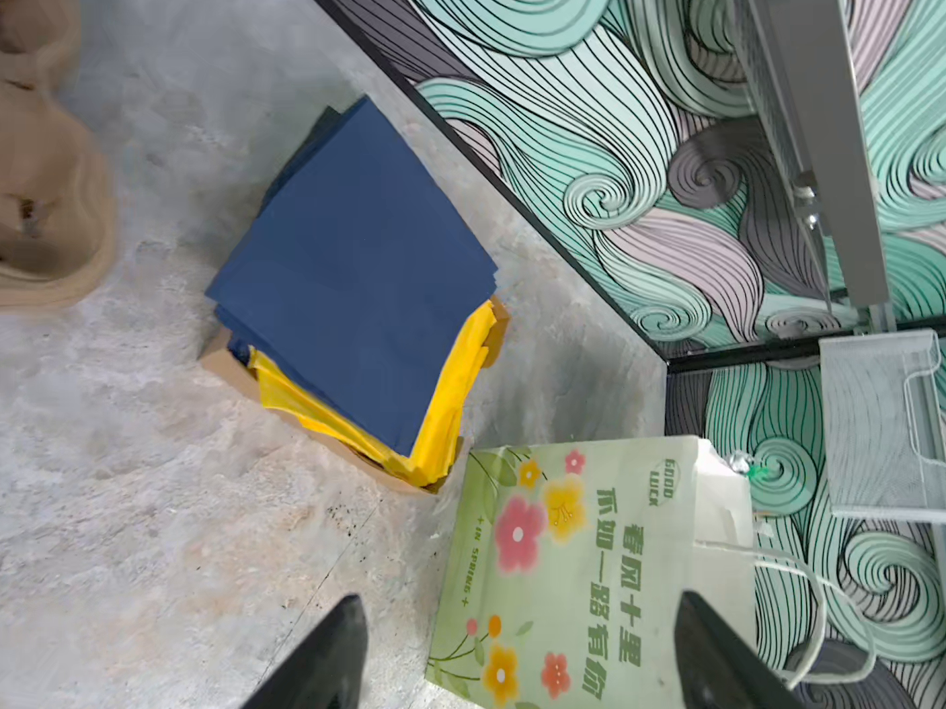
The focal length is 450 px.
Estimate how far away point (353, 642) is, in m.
0.083
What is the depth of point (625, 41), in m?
0.485
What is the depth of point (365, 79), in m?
0.480
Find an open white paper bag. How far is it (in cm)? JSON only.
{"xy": [584, 568], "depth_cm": 36.8}
